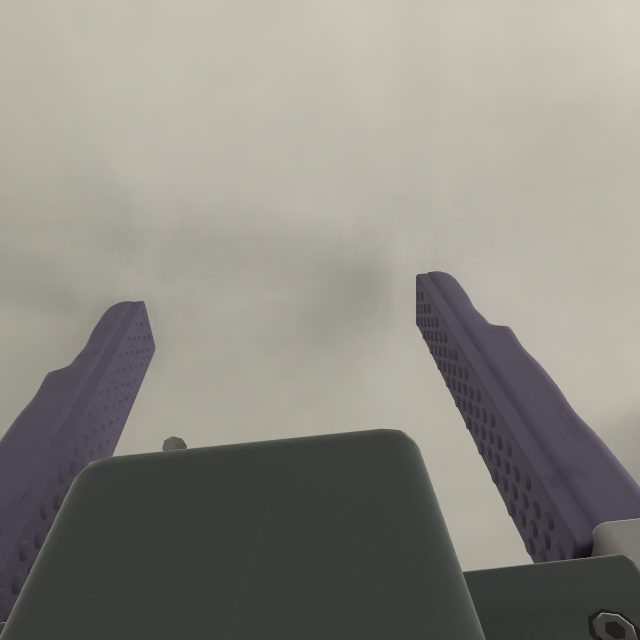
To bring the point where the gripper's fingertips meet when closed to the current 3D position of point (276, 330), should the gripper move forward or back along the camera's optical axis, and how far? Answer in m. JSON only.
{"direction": "forward", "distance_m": 0.028}

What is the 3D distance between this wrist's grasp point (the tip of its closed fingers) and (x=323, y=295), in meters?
0.027

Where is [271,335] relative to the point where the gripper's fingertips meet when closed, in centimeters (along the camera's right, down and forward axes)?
(-0.6, 0.8, 2.8)

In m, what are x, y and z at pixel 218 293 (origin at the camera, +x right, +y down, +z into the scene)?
(-0.035, -0.009, 0.188)

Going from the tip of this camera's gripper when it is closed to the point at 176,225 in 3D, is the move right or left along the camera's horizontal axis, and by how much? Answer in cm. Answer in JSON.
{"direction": "left", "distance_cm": 3.5}

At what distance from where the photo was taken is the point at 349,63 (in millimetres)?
162

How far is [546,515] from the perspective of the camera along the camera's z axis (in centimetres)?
8.4

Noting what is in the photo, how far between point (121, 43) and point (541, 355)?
0.578 feet

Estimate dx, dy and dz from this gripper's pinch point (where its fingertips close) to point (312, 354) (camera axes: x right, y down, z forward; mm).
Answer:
(8, 15, 33)

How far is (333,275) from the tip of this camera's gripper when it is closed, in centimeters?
2.9

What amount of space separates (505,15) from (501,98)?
23mm

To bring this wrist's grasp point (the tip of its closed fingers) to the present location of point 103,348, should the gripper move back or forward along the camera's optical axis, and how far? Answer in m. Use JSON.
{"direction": "back", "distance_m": 0.032}

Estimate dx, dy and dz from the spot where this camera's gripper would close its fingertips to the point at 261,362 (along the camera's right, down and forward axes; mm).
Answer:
(-10, 18, 33)

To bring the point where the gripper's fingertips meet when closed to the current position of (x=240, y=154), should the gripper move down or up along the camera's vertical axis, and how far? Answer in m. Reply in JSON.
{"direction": "up", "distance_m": 0.049}

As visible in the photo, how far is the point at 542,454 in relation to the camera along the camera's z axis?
92 mm

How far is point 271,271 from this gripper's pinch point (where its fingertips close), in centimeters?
2.4

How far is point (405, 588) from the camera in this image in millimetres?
36

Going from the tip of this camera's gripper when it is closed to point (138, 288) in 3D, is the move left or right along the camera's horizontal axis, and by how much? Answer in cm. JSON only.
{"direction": "left", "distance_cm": 5.0}

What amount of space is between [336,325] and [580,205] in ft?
0.303

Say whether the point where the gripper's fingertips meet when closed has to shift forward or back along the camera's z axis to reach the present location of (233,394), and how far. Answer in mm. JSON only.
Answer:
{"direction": "forward", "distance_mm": 37}
